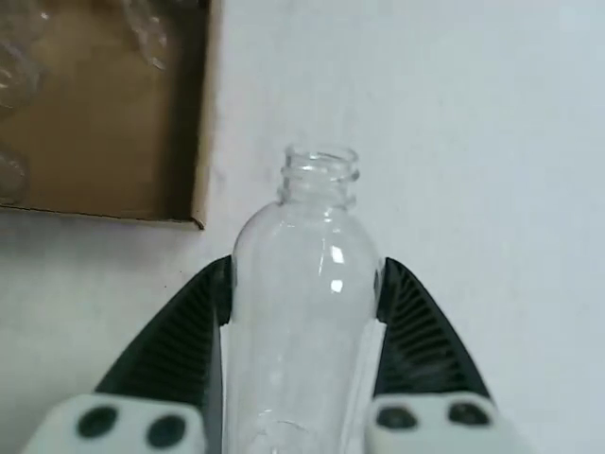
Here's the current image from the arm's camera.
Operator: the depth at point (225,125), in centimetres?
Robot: 29.1 centimetres
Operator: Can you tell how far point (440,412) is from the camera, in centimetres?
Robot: 7.7 centimetres
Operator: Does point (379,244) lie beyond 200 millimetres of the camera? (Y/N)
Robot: Y
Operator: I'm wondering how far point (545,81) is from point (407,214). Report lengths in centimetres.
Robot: 15.9 centimetres
